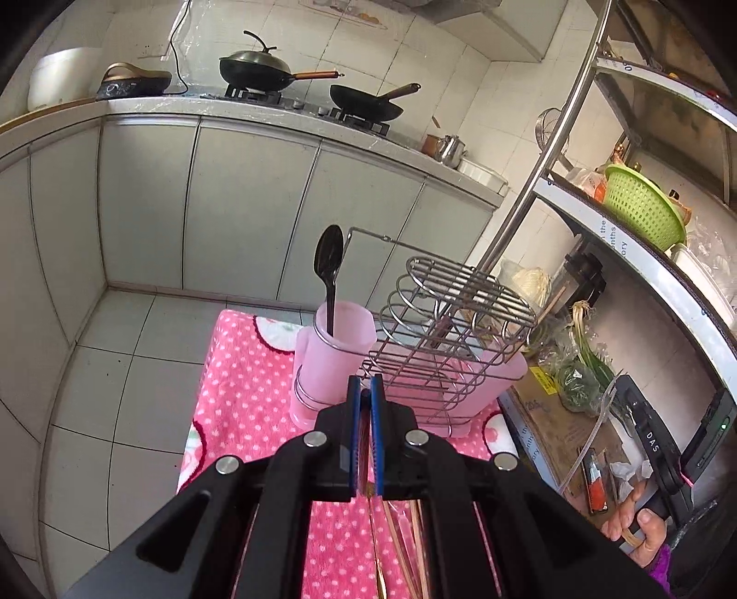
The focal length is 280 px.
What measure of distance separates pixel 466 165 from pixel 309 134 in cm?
74.7

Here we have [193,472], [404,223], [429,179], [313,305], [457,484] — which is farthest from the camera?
[313,305]

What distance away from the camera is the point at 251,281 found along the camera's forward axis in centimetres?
102.8

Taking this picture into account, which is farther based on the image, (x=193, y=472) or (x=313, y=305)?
(x=313, y=305)

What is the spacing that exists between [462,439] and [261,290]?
91.9 cm

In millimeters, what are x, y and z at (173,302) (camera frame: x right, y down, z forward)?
(-783, -41, 962)

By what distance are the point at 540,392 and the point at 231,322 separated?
629mm

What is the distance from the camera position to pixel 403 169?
34.70 inches

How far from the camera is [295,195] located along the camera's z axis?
851 mm

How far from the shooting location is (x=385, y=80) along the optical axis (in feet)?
3.457

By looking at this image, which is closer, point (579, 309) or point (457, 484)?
point (457, 484)

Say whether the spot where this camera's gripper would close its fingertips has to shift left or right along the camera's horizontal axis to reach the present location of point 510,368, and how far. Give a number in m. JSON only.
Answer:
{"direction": "right", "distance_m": 0.175}

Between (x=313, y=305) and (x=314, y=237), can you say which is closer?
(x=314, y=237)

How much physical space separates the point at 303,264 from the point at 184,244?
0.459 m

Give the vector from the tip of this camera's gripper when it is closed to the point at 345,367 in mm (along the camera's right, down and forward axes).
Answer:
(-20, 18, 140)

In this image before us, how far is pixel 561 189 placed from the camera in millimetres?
440

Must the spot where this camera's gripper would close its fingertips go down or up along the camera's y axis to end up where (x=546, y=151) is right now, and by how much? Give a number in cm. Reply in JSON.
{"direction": "up", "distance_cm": 39.0}

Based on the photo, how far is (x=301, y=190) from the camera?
0.845 metres

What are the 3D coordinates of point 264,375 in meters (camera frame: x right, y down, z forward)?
(-0.139, 0.086, 0.365)

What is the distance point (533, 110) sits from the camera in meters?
0.845

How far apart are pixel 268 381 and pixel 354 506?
197mm

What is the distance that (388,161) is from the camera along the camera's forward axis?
84.8cm

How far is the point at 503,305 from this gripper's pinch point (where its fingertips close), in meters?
0.186

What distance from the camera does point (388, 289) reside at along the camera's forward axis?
1.238 m

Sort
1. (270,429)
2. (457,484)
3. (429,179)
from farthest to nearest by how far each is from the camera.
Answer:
(429,179), (270,429), (457,484)

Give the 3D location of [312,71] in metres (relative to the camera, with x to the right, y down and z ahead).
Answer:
(-0.250, -1.114, 0.939)

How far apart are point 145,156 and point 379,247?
0.919 m
